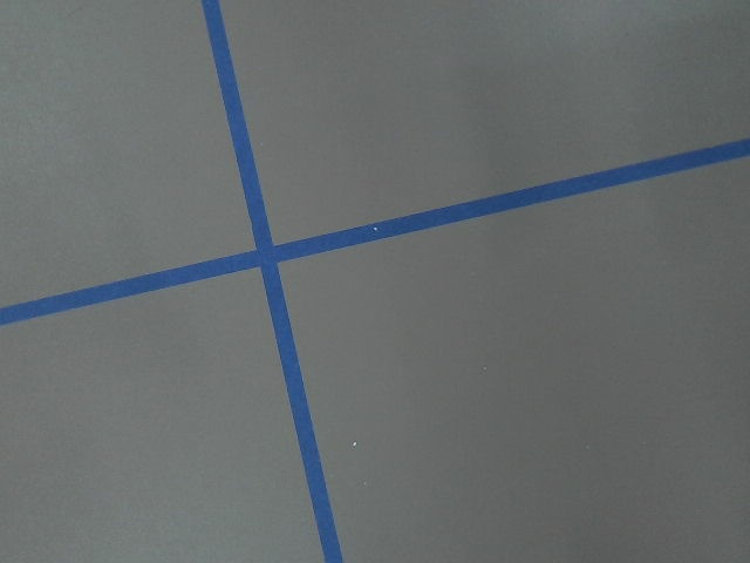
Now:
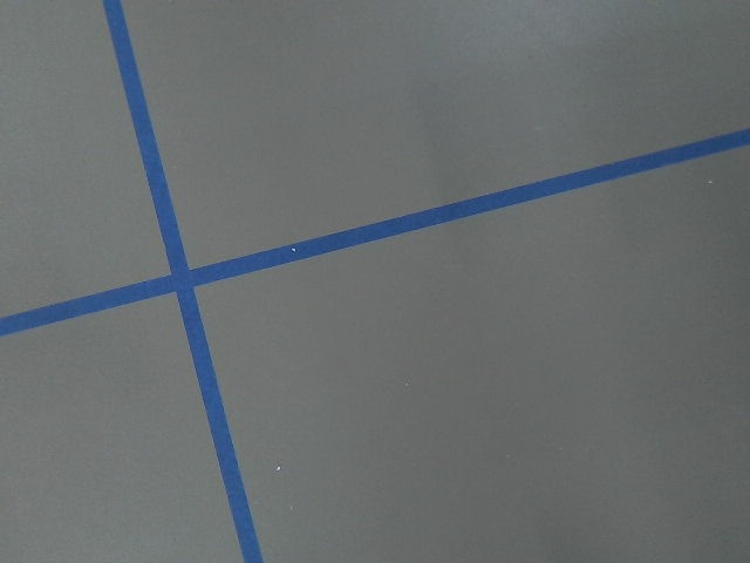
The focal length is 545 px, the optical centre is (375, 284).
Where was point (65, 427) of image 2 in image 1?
[153, 393]
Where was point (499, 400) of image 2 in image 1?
[579, 388]
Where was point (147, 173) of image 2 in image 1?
[235, 150]
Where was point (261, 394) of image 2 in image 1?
[340, 370]
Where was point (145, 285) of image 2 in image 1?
[232, 259]
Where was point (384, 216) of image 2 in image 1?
[467, 197]
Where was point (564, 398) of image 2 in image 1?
[648, 389]
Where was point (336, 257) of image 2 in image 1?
[417, 237]
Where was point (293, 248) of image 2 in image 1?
[375, 227]
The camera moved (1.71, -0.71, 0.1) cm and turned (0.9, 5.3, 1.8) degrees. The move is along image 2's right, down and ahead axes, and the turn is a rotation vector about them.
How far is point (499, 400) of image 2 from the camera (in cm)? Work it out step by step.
Same point in image 1: (579, 388)
Lens distortion: small
Corrected for the turn = (579, 388) rotated by (-0.9, -5.3, -1.8) degrees = (527, 388)
Disparity in x = 527 - 499 = 28 px
Pixels from centre = 527 - 375 = 152 px
Depth = (focal length * move right - pixels from centre * move ahead) / disparity = (545 * 1.71 - 152 * 0.1) / 28 = (931.95 - 15.2) / 28 = 916.75 / 28 = 32.7 cm
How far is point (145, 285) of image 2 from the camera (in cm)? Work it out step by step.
Same point in image 1: (232, 259)
Lens distortion: small
Corrected for the turn = (232, 259) rotated by (-0.9, -5.3, -1.8) degrees = (176, 272)
Disparity in x = 176 - 145 = 31 px
Pixels from centre = 176 - 375 = -199 px
Depth = (focal length * move right - pixels from centre * move ahead) / disparity = (545 * 1.71 - (-199) * 0.1) / 31 = (931.95 - (-19.9)) / 31 = 951.85 / 31 = 30.7 cm
